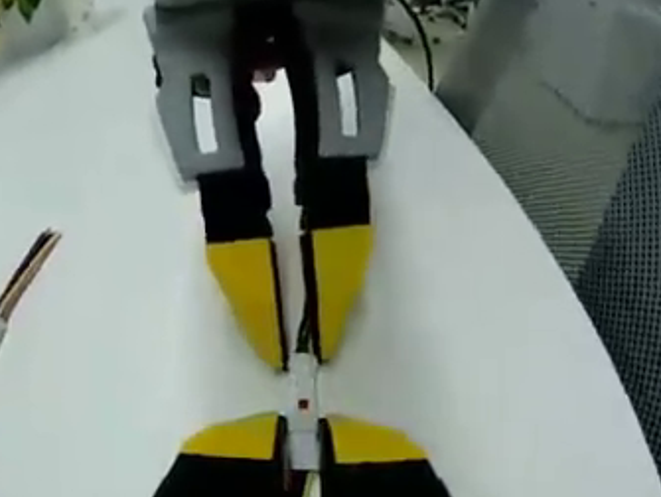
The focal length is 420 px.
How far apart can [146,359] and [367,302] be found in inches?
3.60

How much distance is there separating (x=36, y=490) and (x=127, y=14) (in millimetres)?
840

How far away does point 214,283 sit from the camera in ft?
0.578

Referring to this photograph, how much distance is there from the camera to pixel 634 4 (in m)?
0.174

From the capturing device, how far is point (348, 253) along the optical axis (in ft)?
0.443

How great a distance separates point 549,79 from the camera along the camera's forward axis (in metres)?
0.245

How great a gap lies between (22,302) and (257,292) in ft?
0.423

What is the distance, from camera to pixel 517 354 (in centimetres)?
15.0

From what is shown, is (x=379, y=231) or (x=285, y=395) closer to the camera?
(x=285, y=395)

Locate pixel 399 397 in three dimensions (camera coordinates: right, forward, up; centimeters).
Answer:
(2.4, 13.9, -5.2)

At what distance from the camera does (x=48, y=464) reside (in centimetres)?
10.9

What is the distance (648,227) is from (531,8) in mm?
185

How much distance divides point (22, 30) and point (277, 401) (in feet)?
2.347

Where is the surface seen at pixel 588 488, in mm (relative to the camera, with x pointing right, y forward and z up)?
(90, 107, -85)

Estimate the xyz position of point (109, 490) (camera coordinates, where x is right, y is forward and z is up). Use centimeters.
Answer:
(-7.1, 10.7, -8.2)

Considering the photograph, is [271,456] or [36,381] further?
[36,381]

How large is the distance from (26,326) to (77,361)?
0.127 ft

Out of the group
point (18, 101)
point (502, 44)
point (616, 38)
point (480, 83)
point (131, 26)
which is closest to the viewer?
point (616, 38)

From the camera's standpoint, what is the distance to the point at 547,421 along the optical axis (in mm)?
128

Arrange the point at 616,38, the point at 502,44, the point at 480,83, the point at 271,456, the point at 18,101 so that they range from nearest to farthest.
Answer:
the point at 271,456 → the point at 616,38 → the point at 502,44 → the point at 480,83 → the point at 18,101

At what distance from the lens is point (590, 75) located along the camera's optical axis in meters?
0.214

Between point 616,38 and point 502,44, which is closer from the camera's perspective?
point 616,38

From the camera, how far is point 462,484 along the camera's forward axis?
0.375 ft
